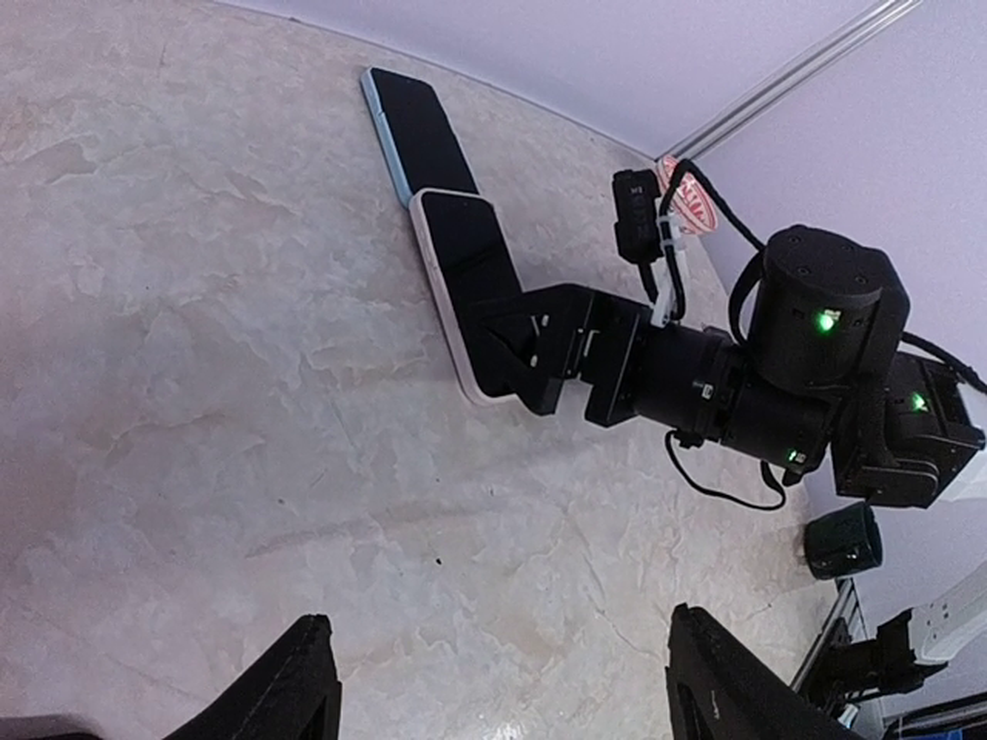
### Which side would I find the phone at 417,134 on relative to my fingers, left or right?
left

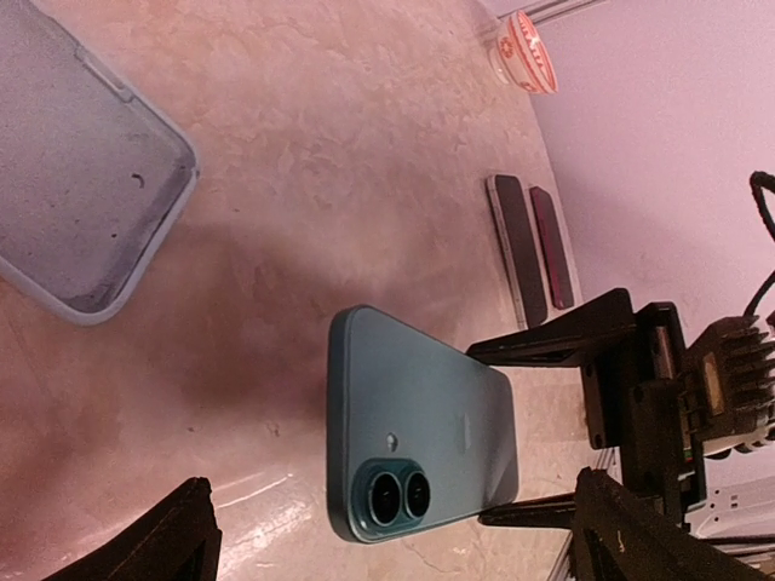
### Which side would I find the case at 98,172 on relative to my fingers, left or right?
left

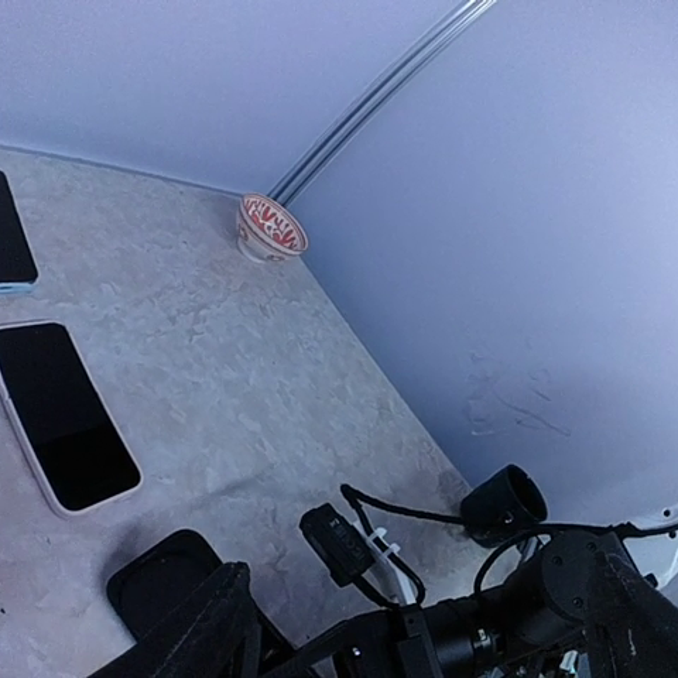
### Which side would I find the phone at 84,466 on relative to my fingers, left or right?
left

